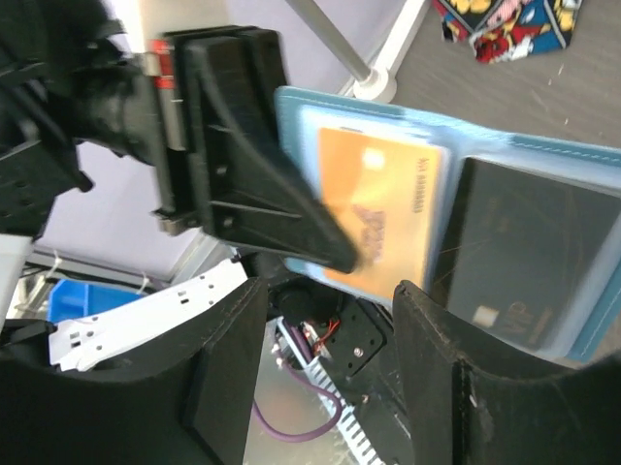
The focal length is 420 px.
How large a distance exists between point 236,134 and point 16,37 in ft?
0.393

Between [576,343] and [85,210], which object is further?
[85,210]

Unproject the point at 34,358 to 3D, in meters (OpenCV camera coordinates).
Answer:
(-0.253, 0.117, 0.397)

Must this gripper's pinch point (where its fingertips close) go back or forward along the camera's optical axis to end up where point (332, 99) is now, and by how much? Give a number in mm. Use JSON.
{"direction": "forward", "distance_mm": 21}

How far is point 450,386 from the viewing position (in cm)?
7.4

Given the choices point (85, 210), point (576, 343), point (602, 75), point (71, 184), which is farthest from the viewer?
point (85, 210)

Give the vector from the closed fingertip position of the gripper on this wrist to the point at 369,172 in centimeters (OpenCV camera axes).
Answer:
(1.9, -4.5, 2.7)

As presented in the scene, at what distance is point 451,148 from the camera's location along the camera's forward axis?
0.152m

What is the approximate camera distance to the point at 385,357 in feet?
1.563

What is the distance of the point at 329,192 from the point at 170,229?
84mm

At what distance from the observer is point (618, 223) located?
0.435 feet

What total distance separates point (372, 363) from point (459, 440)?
0.434 m

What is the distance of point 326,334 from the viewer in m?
0.527

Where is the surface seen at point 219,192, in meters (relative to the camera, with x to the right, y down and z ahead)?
(-0.045, -0.020, 0.214)

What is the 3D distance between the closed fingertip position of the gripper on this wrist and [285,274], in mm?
292

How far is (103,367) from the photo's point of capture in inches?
2.86

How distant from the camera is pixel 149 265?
0.768 m

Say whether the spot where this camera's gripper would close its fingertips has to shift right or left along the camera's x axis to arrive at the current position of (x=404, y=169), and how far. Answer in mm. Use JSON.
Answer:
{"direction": "right", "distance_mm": 31}

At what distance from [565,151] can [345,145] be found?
82 millimetres

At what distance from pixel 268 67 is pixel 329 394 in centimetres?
41.3

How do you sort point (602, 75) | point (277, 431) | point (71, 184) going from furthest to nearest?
point (277, 431) > point (602, 75) > point (71, 184)

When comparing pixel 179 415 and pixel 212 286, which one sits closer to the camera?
pixel 179 415

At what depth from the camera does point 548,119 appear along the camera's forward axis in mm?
439

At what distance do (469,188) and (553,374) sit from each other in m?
0.100

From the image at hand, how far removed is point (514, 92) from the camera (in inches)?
18.65

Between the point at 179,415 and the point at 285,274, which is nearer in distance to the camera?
the point at 179,415

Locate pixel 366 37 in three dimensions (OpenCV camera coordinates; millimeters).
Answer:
(94, -324, 694)
